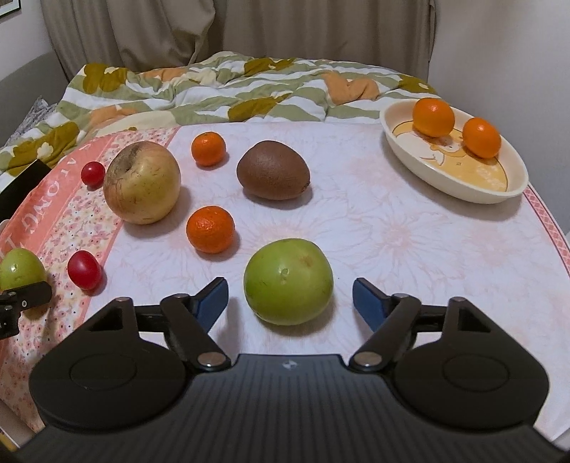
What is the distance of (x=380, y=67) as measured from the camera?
3.628 feet

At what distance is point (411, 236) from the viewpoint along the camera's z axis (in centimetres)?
20.4

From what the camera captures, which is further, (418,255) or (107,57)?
(107,57)

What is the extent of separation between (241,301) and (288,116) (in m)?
0.540

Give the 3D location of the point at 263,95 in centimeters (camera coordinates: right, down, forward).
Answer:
(-8.1, -40.9, 79.9)

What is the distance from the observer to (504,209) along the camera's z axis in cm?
22.2

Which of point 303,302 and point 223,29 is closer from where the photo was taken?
point 303,302

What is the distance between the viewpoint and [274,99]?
750mm

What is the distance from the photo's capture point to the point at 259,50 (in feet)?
3.971

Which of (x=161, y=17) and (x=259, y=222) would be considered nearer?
(x=259, y=222)

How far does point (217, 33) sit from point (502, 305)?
148.0 centimetres

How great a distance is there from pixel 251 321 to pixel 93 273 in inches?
5.12

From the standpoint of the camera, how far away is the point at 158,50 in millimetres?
1036

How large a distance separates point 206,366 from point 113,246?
0.197 m

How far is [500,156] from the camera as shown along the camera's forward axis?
26.8cm

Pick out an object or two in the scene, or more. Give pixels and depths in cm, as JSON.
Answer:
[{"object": "bowl", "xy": [452, 185], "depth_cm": 20.5}, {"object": "tablecloth", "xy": [392, 228], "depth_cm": 21.0}]

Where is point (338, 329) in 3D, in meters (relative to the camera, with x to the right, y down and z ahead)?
(0.031, 0.068, 0.156)

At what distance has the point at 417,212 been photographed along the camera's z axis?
22.1 cm
